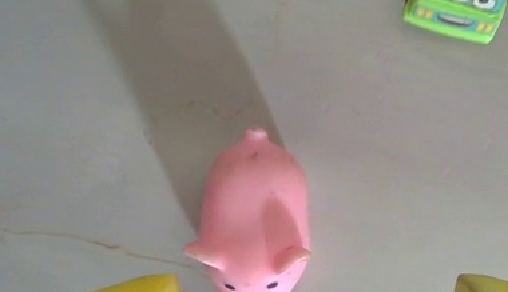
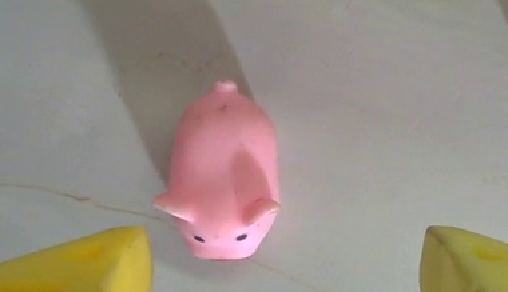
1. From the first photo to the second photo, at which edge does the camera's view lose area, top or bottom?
top
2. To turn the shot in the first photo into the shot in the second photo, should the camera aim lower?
yes
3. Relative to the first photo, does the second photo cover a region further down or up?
down
